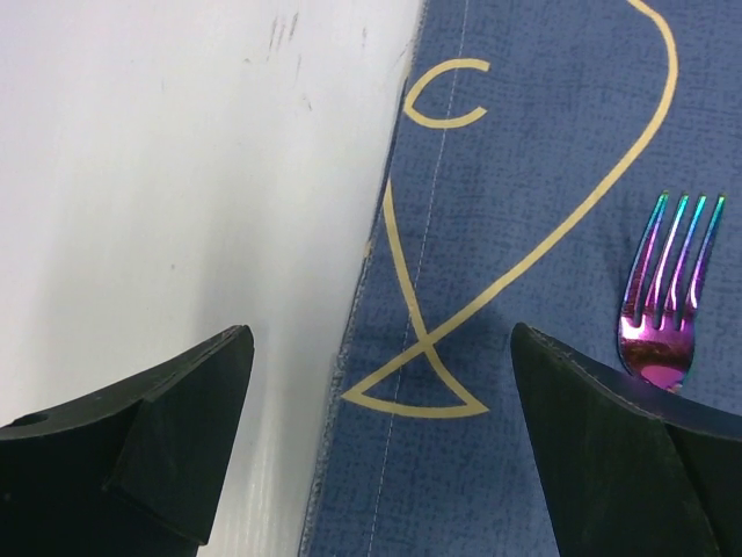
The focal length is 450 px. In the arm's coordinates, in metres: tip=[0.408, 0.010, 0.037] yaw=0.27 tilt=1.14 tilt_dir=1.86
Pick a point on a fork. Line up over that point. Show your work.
Fork: at (655, 333)
Going straight down, the gripper lands at: (382, 343)
Offset right in the picture ≈ 0.095 m
Offset up in the picture ≈ 0.002 m
Picture right, in the arm's axes = (cos(yaw), sin(yaw)) = (cos(0.27), sin(0.27)) = (0.964, 0.267)
Picture up, in the arm's axes = (-sin(yaw), cos(yaw)) = (-0.267, 0.964)
Move = offset right * picture right + offset up * picture up = 0.095 * (0.964, 0.267) + 0.002 * (-0.267, 0.964) = (0.091, 0.027) m
Target = tip + move = (0.408, 0.010) + (0.091, 0.027) = (0.499, 0.037) m
Distance to move = sqrt(0.091^2 + 0.027^2) = 0.095 m
Lined up before the move (within 0.02 m)? 0.095 >= 0.02, so no
